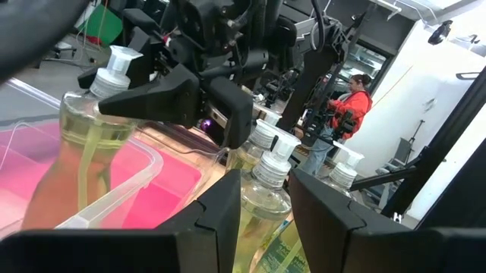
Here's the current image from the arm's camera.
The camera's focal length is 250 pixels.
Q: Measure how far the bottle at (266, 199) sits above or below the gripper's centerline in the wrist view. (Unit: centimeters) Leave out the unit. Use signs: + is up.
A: -5.7
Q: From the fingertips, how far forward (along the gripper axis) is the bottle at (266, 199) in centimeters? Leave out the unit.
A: 7.1
